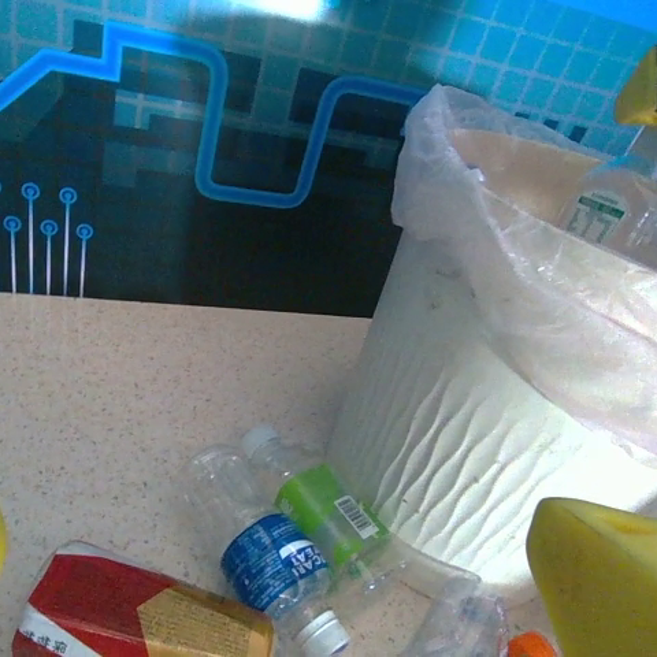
<question>On the image's horizontal axis, does the blue-labelled bottle at x=263, y=553 fall left or right of the red-labelled bottle at x=141, y=609?</question>
<answer>right</answer>
<question>Picture-wise, does getting the red-labelled bottle at x=141, y=609 to the green-labelled bottle at x=327, y=507 require moving it down or up?</question>
<answer>up</answer>
<question>Does the green-labelled bottle at x=327, y=507 appear to the left or to the right of the red-labelled bottle at x=141, y=609 in the frame?</question>
<answer>right</answer>
